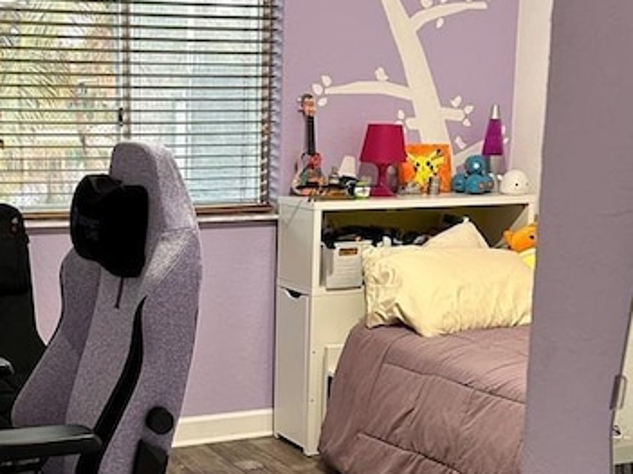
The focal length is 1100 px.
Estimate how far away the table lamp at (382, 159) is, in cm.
442.6
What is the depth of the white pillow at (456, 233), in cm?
446.5
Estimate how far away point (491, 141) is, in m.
4.715
